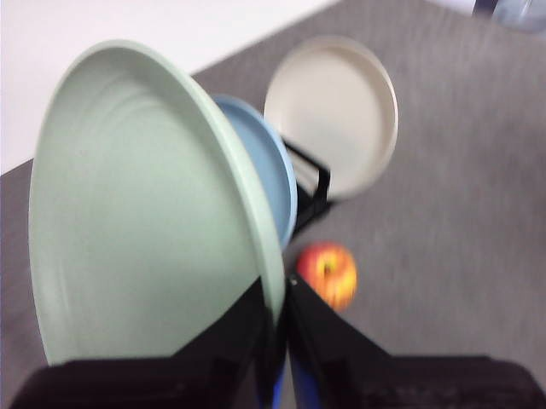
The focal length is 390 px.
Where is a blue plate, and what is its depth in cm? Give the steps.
Position in the image: (264, 145)
Edges: (238, 99), (294, 221)
Apparent size = √((294 - 238)² + (221 - 99)²) = 134 px
Actual size ≈ 13.6 cm
Distance from the camera = focal length · actual size / apparent size = 390 · 13.6 / 134 = 39.6 cm
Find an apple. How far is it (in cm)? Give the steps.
Position in the image: (327, 266)
Edges: (308, 247), (354, 293)
Apparent size = √((354 - 308)² + (293 - 247)²) = 65 px
Actual size ≈ 6.9 cm
Distance from the camera = focal length · actual size / apparent size = 390 · 6.9 / 65 = 41.4 cm
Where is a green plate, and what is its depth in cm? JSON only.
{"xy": [152, 233], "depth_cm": 17.6}
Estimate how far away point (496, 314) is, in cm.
43.2
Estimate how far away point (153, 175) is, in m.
0.172
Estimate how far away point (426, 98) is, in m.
0.663
